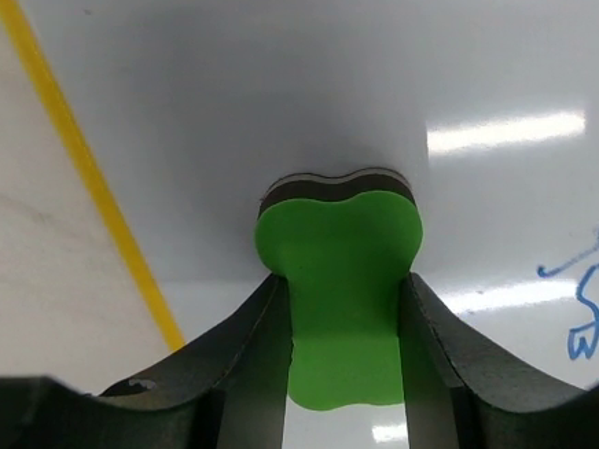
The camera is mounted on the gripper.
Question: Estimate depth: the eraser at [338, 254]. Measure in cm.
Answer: 14 centimetres

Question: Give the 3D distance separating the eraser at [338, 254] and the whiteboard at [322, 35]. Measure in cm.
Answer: 5 centimetres

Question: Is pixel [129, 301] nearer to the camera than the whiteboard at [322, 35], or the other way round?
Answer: the whiteboard at [322, 35]

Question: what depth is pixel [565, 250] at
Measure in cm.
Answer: 15 centimetres

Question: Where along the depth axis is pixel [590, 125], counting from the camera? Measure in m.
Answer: 0.13 metres

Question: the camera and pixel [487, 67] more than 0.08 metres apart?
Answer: yep

